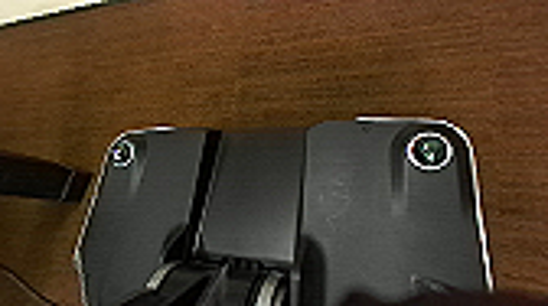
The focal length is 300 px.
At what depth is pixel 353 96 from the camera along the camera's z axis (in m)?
0.729

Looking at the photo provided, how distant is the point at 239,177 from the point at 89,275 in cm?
32.1

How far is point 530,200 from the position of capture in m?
0.567

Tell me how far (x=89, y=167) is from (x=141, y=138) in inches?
20.00

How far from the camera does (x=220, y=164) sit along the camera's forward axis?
55.6 centimetres

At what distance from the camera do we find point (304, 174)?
45.8 centimetres

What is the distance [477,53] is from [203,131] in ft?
2.063

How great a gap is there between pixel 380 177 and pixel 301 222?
13.1cm

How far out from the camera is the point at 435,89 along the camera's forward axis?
2.214ft

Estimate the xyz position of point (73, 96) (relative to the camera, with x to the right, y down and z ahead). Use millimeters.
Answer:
(-698, -200, 1030)

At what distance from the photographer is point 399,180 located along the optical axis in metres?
0.414

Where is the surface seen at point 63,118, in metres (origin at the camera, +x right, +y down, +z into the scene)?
(-0.728, -0.119, 1.023)

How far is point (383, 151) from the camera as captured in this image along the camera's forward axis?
433 millimetres

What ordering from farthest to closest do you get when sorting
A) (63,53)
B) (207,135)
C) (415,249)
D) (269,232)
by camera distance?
1. (63,53)
2. (207,135)
3. (269,232)
4. (415,249)

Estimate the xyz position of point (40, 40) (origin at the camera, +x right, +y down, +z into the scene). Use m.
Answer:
(-0.906, -0.440, 1.148)

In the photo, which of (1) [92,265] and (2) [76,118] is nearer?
(1) [92,265]

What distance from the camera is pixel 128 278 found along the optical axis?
0.493 metres

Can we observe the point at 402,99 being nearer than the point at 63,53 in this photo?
Yes

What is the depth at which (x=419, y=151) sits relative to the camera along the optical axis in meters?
0.410

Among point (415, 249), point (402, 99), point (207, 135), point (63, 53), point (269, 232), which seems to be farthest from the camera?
point (63, 53)

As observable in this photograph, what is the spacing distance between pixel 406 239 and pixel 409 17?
23.07 inches

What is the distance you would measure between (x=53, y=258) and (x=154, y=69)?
672 millimetres

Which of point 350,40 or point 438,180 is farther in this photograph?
point 350,40
